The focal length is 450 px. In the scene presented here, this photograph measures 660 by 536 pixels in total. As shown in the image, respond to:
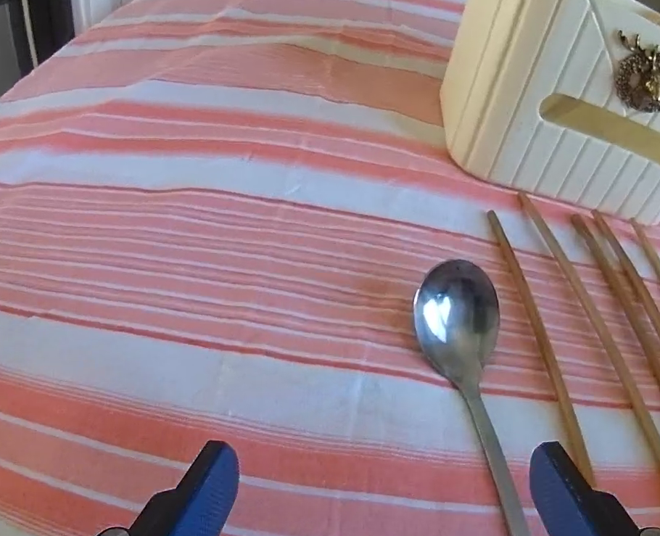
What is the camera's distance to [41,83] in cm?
30.7

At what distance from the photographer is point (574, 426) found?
0.143 metres

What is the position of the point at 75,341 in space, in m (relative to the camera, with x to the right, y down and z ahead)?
(-0.100, 0.025, 0.153)

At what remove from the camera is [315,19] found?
0.397 meters

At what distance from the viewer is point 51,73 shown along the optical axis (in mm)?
319

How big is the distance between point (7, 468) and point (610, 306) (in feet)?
0.882

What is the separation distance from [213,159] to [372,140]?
0.091 metres

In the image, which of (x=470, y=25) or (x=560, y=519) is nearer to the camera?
(x=560, y=519)

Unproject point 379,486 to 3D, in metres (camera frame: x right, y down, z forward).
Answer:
(0.015, 0.068, 0.129)

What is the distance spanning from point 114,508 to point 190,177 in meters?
0.158

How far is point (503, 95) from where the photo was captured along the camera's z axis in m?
0.204

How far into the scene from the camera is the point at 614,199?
0.229 metres

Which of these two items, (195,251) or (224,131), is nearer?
(195,251)

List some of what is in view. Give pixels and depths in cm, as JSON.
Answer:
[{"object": "spoon", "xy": [458, 314], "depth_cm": 15.5}]

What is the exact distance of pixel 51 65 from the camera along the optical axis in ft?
1.097

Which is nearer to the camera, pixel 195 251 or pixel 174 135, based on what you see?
pixel 195 251

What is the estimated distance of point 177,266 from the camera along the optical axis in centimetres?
18.1

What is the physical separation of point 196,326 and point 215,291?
17 mm
